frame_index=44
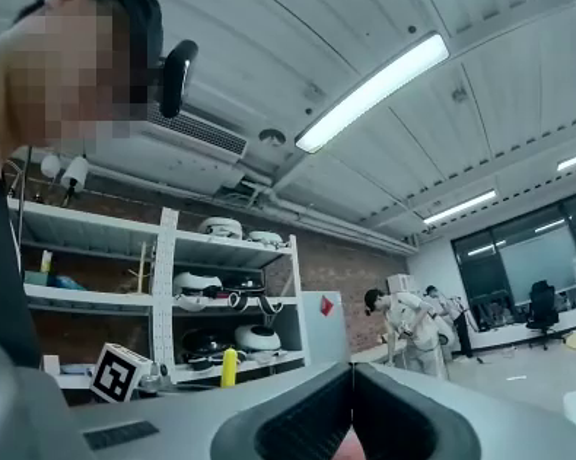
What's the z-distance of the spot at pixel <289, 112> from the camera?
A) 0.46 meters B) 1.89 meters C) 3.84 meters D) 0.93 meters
B) 1.89 meters

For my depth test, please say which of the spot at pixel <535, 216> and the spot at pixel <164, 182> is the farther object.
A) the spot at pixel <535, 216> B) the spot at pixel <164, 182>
A) the spot at pixel <535, 216>

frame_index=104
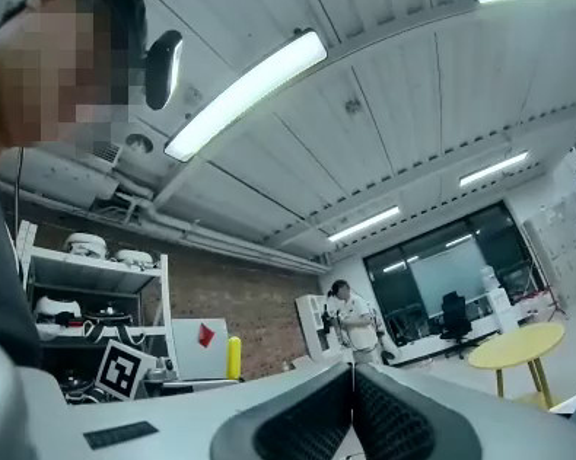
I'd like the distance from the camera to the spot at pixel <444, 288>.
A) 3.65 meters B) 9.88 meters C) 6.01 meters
A) 3.65 meters

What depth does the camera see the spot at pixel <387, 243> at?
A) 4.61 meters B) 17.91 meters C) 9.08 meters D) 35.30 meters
A) 4.61 meters

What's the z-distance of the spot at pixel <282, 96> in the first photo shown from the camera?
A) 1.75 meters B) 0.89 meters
A) 1.75 meters

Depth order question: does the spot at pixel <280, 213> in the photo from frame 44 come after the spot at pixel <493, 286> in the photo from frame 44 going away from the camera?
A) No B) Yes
A) No

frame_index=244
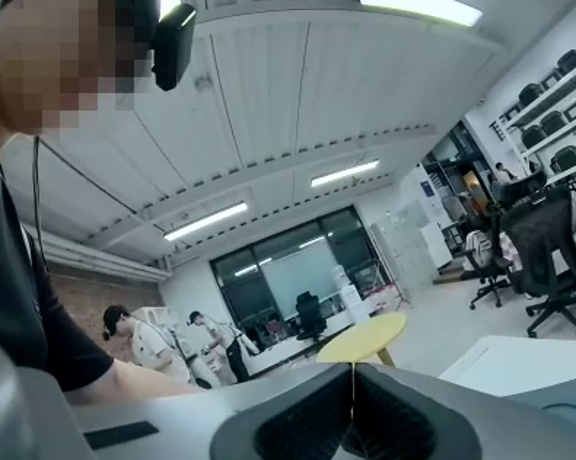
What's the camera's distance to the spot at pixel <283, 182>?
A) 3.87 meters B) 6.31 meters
A) 3.87 meters

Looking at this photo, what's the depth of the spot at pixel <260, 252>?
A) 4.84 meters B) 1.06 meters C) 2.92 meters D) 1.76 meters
A) 4.84 meters

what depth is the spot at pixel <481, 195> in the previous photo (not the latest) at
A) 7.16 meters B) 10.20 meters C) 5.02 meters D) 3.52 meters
D) 3.52 meters

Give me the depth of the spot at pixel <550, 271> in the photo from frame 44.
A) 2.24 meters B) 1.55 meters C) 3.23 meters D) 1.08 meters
A) 2.24 meters

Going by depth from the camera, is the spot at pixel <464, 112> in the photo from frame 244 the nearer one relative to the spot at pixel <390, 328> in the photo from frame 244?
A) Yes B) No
B) No

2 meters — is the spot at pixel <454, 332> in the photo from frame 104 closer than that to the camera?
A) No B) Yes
A) No

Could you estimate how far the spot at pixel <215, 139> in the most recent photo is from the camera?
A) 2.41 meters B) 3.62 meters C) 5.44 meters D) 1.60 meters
A) 2.41 meters

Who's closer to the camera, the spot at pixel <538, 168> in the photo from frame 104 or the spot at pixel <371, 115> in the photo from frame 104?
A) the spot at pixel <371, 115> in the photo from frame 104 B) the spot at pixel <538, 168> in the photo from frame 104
A) the spot at pixel <371, 115> in the photo from frame 104

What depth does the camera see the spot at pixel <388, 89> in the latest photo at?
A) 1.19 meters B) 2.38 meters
B) 2.38 meters

